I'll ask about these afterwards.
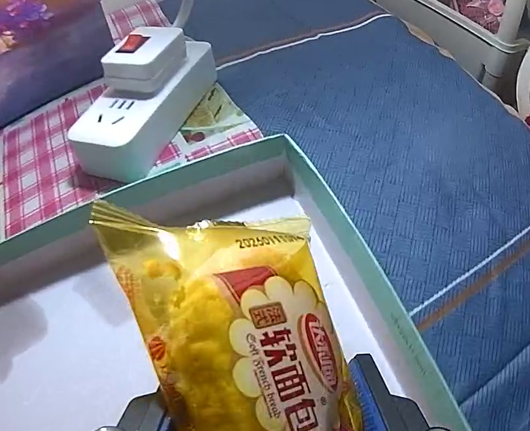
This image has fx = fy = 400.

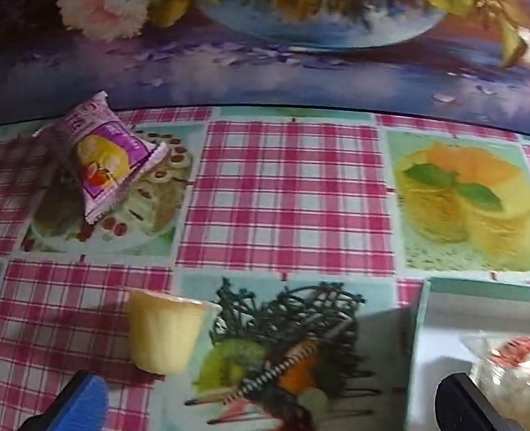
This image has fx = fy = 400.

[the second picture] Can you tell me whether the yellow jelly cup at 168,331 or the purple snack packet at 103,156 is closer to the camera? The yellow jelly cup is closer.
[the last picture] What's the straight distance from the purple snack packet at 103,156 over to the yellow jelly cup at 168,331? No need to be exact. 13 cm or so.
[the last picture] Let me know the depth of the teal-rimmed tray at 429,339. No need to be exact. About 18 cm from the camera.
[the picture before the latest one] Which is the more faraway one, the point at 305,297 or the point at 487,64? The point at 487,64, it's more distant.
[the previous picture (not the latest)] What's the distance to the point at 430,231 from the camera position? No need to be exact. 19 cm, roughly.
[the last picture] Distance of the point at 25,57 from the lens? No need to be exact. The point at 25,57 sits about 28 cm away.
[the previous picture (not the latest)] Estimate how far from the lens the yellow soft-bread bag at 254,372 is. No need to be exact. About 8 cm.
